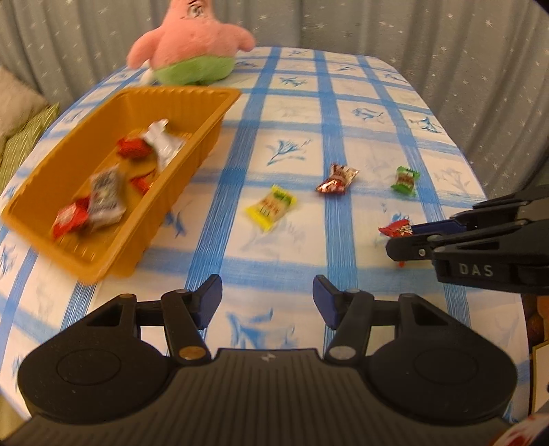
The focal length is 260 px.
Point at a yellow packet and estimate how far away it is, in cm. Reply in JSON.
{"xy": [271, 207], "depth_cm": 23.9}
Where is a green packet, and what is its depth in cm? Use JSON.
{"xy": [406, 180], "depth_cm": 25.4}
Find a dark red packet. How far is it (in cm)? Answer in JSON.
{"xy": [337, 179], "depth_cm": 25.4}
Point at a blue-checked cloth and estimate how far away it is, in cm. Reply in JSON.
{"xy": [292, 113], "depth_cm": 35.9}
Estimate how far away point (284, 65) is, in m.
0.51
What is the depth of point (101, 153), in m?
0.30
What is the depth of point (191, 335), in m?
0.07
